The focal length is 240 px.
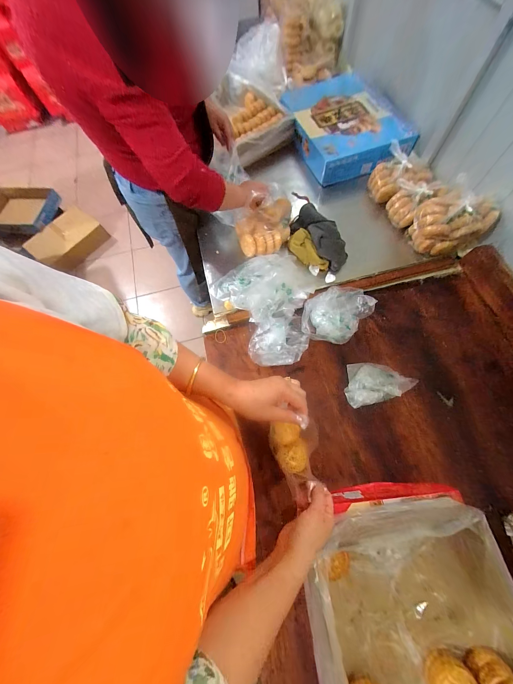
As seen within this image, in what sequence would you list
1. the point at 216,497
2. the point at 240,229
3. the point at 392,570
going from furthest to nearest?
the point at 240,229 > the point at 392,570 > the point at 216,497

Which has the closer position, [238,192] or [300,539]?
[300,539]

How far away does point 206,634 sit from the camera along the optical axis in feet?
0.861

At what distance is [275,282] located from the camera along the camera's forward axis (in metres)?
0.666

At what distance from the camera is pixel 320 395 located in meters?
0.646

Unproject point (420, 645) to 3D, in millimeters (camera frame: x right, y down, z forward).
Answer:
(287, 530, 397)

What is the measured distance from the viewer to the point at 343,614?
1.365 ft

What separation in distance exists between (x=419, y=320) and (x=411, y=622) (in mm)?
666

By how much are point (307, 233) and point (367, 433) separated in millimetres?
604

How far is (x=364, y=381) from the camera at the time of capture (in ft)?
2.040

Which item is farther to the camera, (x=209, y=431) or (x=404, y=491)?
(x=404, y=491)

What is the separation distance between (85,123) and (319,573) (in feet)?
3.360

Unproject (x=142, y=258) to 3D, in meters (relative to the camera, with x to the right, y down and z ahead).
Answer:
(-0.880, -0.641, 1.878)

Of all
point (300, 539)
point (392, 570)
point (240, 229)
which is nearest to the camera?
point (300, 539)

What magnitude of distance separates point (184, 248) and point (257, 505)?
882 mm

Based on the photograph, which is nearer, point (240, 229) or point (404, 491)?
point (404, 491)

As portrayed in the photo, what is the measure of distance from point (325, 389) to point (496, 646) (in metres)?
0.512

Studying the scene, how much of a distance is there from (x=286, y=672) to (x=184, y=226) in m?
1.163

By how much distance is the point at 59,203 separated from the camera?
175.8 centimetres

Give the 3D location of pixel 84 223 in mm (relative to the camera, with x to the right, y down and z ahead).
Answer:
(-1242, -852, 1770)

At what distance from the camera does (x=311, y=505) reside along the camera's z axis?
0.357m

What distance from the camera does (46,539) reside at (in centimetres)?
11.9

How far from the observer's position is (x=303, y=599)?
0.484 metres
